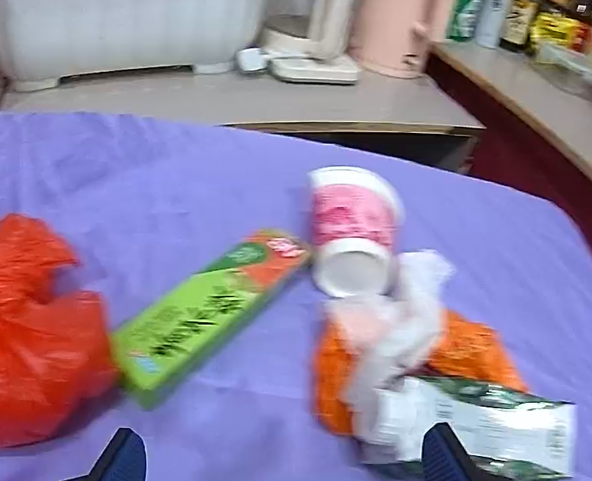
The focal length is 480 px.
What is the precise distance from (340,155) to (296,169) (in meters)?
0.06

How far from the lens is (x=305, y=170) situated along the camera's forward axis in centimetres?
44.9

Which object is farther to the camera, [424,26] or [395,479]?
[424,26]

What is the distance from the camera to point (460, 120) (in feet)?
2.35

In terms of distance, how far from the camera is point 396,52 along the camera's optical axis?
0.77 meters

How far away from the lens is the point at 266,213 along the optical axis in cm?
39.2

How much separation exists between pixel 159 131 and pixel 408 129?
369 mm

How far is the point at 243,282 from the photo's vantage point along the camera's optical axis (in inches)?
11.65

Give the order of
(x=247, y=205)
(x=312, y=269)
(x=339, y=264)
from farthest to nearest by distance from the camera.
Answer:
(x=247, y=205)
(x=312, y=269)
(x=339, y=264)

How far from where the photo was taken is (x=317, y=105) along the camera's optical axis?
64.5 cm

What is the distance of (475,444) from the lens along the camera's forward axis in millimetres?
228

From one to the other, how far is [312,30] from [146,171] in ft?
1.32

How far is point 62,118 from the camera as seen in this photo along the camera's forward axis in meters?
0.45

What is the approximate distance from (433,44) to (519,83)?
0.576 feet

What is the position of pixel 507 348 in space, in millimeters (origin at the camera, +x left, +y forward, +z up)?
(-162, 335, -78)

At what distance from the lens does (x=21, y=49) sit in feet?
1.68

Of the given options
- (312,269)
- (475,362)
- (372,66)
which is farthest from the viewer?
(372,66)

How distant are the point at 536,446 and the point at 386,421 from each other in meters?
0.10

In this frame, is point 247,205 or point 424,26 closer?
point 247,205

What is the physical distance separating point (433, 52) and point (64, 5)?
2.120ft

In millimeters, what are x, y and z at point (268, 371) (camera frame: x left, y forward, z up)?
(16, 282, -78)

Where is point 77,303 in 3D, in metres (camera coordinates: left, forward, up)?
(0.109, 0.221, -0.029)

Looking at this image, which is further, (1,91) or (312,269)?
(1,91)
